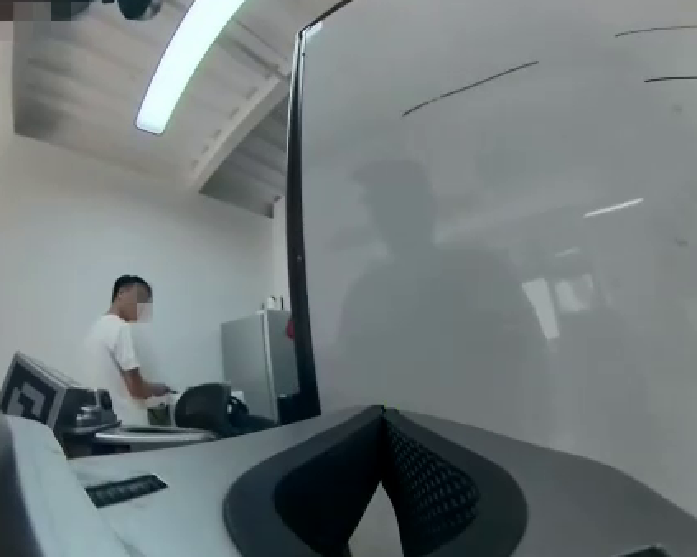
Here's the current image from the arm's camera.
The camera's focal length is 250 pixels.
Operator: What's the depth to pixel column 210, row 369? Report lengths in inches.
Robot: 92.5 inches.
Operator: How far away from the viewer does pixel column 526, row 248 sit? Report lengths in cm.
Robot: 15.8 centimeters.
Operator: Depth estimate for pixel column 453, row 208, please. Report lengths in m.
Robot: 0.197 meters.
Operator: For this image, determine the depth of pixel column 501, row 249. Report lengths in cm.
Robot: 17.0 centimeters.
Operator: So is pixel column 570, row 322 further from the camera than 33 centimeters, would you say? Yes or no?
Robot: No.
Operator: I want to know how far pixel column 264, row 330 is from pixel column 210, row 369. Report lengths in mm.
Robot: 905 millimeters.
